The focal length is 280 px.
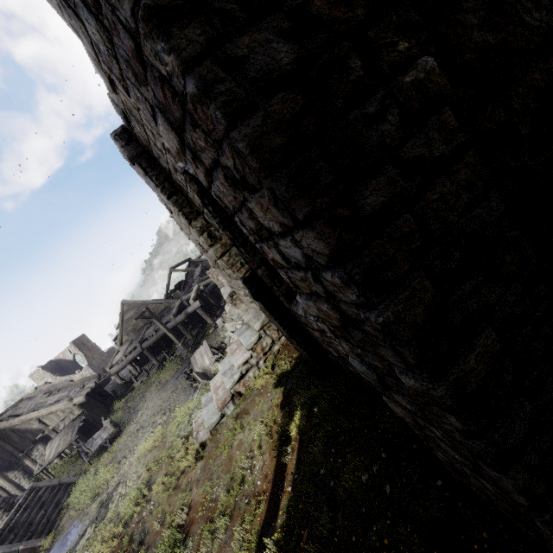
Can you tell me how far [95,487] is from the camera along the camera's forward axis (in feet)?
40.7

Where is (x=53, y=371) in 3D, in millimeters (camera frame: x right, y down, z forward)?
(-33070, 14008, 40938)

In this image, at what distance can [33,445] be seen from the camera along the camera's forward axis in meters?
20.9

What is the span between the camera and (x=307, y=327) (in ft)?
20.3

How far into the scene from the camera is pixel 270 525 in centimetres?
564

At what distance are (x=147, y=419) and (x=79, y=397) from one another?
34.1ft

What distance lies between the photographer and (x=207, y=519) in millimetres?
7328

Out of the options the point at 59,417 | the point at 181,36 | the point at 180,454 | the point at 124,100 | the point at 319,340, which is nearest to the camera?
the point at 181,36

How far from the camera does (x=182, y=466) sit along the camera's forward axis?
30.6 feet

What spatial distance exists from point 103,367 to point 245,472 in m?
42.9

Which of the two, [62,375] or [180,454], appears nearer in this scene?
[180,454]

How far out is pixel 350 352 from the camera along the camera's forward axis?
296 cm

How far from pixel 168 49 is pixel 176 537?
10.4 m

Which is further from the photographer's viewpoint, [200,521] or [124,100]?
[200,521]

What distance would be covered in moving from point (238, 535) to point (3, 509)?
600 inches

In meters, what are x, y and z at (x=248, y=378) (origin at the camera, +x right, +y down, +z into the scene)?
(-1.05, 3.80, 10.36)

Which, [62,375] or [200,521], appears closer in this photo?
[200,521]

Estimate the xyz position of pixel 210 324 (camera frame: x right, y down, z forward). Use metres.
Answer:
(-5.32, 3.86, 22.27)

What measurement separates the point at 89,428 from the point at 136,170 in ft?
79.5

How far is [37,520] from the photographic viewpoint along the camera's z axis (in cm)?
1258

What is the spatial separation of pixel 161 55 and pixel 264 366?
999 cm

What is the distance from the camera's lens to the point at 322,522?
4.74m

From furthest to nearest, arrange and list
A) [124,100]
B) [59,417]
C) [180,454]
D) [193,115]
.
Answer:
1. [59,417]
2. [180,454]
3. [124,100]
4. [193,115]
